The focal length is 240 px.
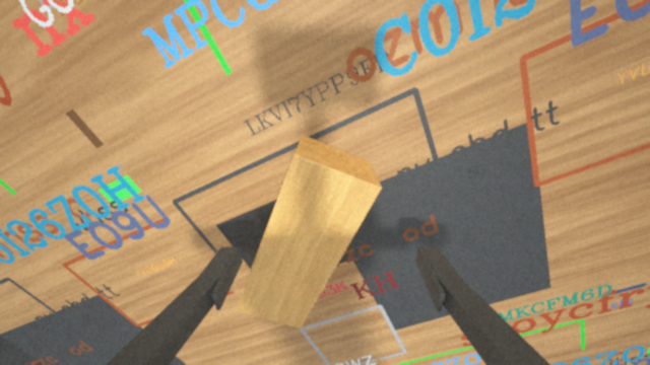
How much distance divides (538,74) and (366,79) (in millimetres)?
86

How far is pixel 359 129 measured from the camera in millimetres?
134

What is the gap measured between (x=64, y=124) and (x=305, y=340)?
0.228 meters

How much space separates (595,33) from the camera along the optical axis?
0.113 m

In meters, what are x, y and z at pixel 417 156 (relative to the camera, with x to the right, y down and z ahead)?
(0.054, -0.015, 0.140)

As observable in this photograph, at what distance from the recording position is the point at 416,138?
0.445 ft

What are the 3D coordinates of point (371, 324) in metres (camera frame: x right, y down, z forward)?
(0.039, 0.120, 0.204)

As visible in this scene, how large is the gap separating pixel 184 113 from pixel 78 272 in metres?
0.160

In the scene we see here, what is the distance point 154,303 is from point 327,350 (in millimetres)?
152

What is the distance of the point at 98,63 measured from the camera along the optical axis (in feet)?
0.398

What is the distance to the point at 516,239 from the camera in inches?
6.48

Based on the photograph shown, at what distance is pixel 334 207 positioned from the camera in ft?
0.376

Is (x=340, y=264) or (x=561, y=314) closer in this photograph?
(x=340, y=264)

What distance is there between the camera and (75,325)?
209mm

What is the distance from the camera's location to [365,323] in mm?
204

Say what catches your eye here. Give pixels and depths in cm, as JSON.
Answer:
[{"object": "block", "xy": [308, 231], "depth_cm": 12.1}]

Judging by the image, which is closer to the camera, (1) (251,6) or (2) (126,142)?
(1) (251,6)

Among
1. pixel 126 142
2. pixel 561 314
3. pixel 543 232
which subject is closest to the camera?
pixel 126 142
